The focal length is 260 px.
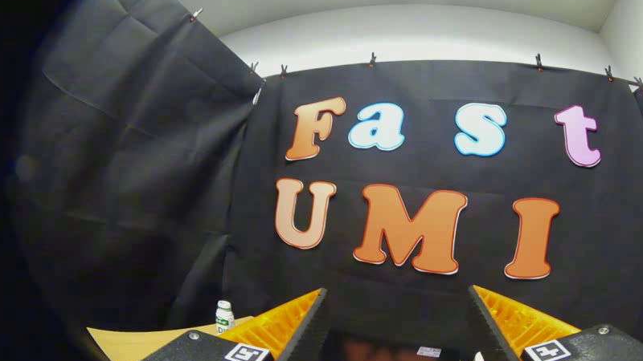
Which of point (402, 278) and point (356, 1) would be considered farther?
point (356, 1)

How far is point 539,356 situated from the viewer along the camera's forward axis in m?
0.043

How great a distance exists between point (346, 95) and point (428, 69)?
0.387 meters

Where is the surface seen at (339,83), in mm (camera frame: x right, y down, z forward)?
(61, -526, 1168)

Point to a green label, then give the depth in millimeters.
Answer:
(224,316), 557 millimeters

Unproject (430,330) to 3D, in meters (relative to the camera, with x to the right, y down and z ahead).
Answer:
(0.289, 0.527, 0.620)

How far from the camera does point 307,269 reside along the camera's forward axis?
0.902 metres

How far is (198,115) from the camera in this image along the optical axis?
1.073 metres

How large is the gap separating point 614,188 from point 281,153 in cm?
131.8

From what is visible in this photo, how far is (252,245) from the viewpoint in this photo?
1.059m

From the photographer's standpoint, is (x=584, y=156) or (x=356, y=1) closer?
(x=584, y=156)

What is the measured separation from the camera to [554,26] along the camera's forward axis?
118.7 centimetres

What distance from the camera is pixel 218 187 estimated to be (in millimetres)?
1151

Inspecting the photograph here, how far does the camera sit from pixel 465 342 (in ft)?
1.807

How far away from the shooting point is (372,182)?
89.1 cm

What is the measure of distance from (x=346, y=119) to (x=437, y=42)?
1211mm

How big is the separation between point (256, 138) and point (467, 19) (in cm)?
193.4
